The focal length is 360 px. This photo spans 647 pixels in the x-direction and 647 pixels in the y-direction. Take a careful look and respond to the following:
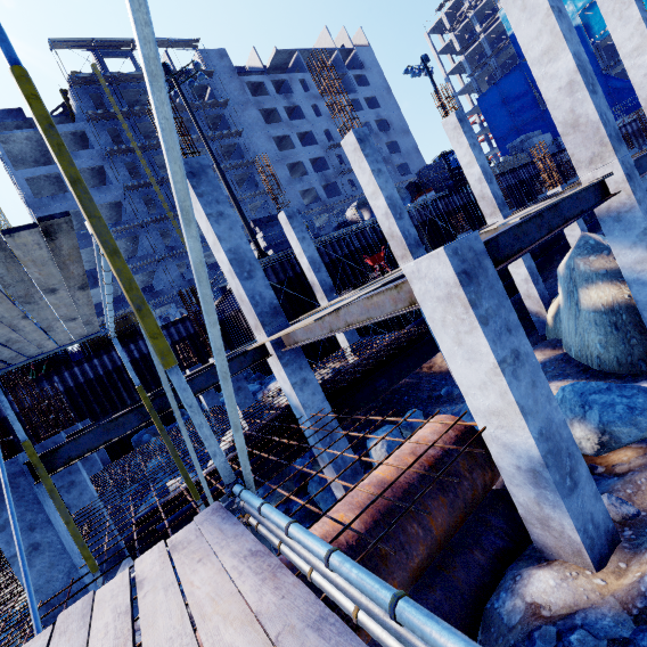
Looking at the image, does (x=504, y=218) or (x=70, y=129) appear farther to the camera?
(x=70, y=129)

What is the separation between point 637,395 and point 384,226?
719cm

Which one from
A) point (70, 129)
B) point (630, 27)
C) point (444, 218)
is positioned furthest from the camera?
point (70, 129)

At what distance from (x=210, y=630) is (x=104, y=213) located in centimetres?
4765

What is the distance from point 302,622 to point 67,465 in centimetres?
644

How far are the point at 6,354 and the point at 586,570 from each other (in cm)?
689

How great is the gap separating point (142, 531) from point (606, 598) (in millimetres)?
8862

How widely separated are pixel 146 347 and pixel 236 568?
23.5 meters

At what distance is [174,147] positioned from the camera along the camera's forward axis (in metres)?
1.01

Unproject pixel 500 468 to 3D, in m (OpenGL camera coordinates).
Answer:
(1.99, -1.63, -4.10)

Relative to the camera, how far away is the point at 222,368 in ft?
5.11

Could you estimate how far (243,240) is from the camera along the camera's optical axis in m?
7.91

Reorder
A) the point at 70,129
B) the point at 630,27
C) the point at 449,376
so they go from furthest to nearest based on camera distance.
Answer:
the point at 70,129
the point at 449,376
the point at 630,27

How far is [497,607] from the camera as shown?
384 centimetres

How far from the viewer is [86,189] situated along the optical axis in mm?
2258

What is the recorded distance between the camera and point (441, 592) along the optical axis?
4.20 meters

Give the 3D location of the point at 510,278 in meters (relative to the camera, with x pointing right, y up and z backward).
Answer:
(8.98, 2.18, -17.30)

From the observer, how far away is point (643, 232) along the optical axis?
616cm

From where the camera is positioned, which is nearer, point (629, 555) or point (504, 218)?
point (629, 555)

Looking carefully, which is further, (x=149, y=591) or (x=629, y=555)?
(x=629, y=555)

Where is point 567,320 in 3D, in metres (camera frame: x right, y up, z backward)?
(6.71, 0.09, -9.92)

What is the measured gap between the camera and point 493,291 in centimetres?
372

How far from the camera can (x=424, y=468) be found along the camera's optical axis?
4911mm
